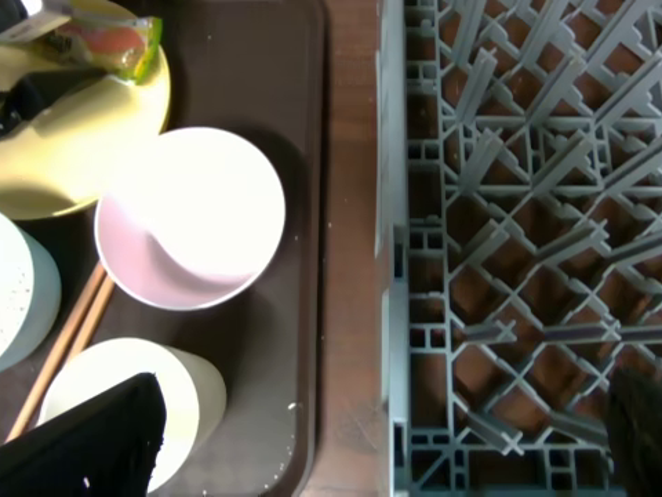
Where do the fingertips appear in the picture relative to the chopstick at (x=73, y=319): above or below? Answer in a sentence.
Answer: In the picture, the fingertips are below the chopstick at (x=73, y=319).
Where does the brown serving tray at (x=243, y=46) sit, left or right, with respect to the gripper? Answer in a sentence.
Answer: Compared with the jaws, the brown serving tray at (x=243, y=46) is off to the left.
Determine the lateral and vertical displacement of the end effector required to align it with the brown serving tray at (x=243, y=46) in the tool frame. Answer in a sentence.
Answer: The in-plane displacement from the gripper axis to the brown serving tray at (x=243, y=46) amounts to 10.9 cm left and 6.9 cm up.
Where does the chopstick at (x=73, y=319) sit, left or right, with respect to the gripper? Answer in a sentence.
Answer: Compared with the jaws, the chopstick at (x=73, y=319) is off to the left.
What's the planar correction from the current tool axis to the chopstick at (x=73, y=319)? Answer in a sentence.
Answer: The in-plane displacement from the gripper axis to the chopstick at (x=73, y=319) amounts to 20.8 cm left and 10.1 cm down.
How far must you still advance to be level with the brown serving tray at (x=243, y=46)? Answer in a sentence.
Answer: The forward offset of the brown serving tray at (x=243, y=46) from the gripper's fingertips along the approach axis is 32.1 cm.
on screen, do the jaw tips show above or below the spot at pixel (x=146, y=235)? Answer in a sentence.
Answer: In the image, the jaw tips are below the spot at pixel (x=146, y=235).
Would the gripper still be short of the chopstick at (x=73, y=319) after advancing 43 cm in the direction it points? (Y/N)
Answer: N
